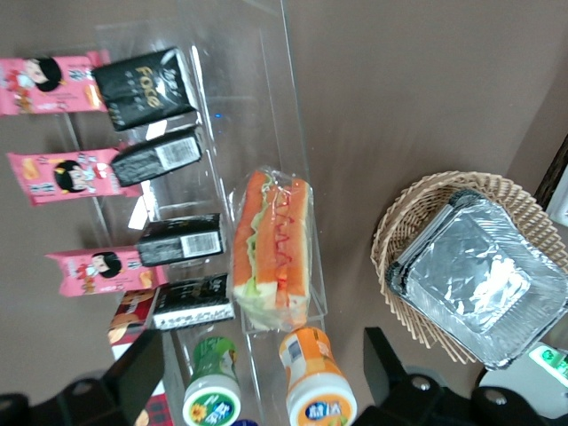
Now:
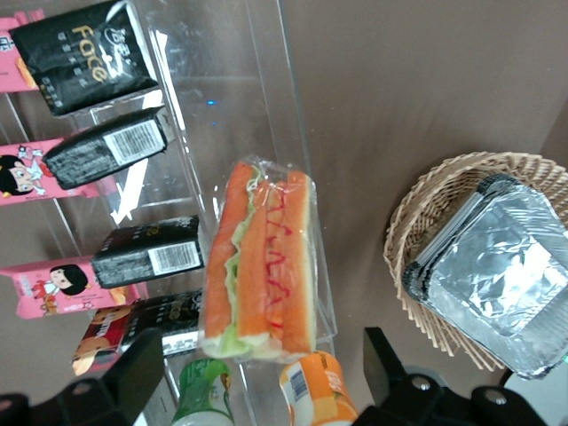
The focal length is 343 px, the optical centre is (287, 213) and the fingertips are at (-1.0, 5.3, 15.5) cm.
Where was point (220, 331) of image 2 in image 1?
[244, 282]
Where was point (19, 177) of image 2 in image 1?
[75, 178]
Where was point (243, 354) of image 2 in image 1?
[259, 298]
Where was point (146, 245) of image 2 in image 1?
[179, 233]
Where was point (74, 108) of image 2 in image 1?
[131, 126]
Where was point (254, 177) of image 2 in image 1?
[267, 182]
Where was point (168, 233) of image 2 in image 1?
[196, 225]
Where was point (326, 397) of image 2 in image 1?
[316, 358]
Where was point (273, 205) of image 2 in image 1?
[281, 202]
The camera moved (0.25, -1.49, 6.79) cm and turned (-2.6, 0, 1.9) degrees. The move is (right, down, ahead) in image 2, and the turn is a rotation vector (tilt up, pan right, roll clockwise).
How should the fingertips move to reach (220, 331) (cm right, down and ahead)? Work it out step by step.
Match in image 1: (244, 282)
Lens distortion: small
With the camera's turn undone = (244, 282) rotated by (2.6, 0, -1.9) degrees = (246, 267)
Shift in y = 267 - 331 = -64 px
Pixels from centre = 267 - 213 = 54 px
Depth = (focal length * move down - pixels from centre * move ahead) / shift = (343 * (-1.49) - 54 * 6.79) / (-64) = (-511.07 - 366.66) / (-64) = -877.73 / (-64) = 13.7 cm
Right of the camera = (x - centre x) * depth / focal length = (220 - 287) * 13.7 / 343 = -2.7 cm
Down from the camera = (y - centre y) * depth / focal length = (331 - 213) * 13.7 / 343 = 4.7 cm
From the fingertips = (right, down, depth) - fingertips = (-2.7, 4.7, 13.7) - (-1.0, 5.3, 15.5) = (-1.7, -0.6, -1.8) cm
If I closed now, would that point be between the fingertips? yes
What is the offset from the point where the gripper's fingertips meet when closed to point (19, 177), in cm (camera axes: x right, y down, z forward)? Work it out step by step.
Match in image 1: (75, 178)
Lens distortion: small
With the camera's turn undone = (75, 178) rotated by (2.6, 0, -1.9) degrees = (73, 169)
Shift in x = 73 - 19 = 54 px
Pixels from centre = 73 - 287 = -214 px
Depth = (focal length * move right - pixels from centre * move ahead) / shift = (343 * 0.25 - (-214) * 6.79) / 54 = (85.75 - (-1453.06)) / 54 = 1538.81 / 54 = 28.5 cm
Right of the camera: about -22.6 cm
Down from the camera: about -3.0 cm
From the fingertips = (right, down, depth) - fingertips = (-22.6, -3.0, 28.5) - (-1.0, 5.3, 15.5) = (-21.6, -8.3, 13.0) cm
If I closed now, would that point be between the fingertips? no
